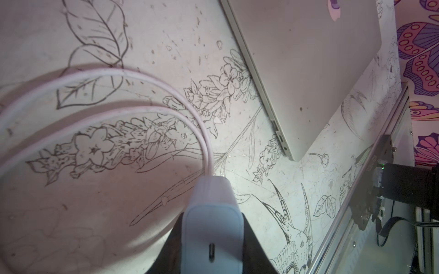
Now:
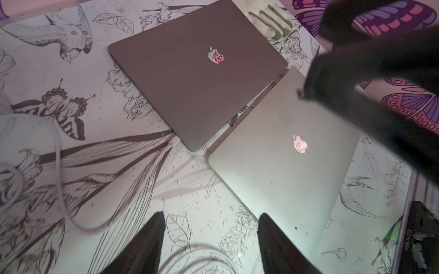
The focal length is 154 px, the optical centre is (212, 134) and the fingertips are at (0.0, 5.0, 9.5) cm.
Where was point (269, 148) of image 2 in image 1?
out of view
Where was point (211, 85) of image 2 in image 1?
out of view
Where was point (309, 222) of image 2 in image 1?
[314, 110]
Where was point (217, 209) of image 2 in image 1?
[193, 31]
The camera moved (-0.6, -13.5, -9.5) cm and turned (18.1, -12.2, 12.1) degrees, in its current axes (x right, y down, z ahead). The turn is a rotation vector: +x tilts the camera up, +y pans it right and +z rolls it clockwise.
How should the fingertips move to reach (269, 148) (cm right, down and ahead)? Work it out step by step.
In image 1: out of view, so can't triangulate
Estimated depth ≈ 27.1 cm
Right of the camera ≈ 10.1 cm
Down from the camera ≈ 2.2 cm
From the fingertips = (right, down, depth) - fingertips = (10.1, 2.2, 27.1) - (0.0, 5.0, 9.5) = (10.1, -2.8, 17.6) cm
Is that point where the fingertips would close? no
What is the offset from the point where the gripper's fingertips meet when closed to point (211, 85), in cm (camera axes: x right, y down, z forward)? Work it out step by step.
In image 1: out of view, so can't triangulate
Estimated depth ≈ 27.7 cm
Right of the camera ≈ -0.1 cm
Down from the camera ≈ -8.2 cm
From the fingertips = (right, down, depth) - fingertips = (-0.1, -8.2, 27.7) - (0.0, 5.0, 9.5) = (-0.1, -13.2, 18.2) cm
Is that point where the fingertips would close? no
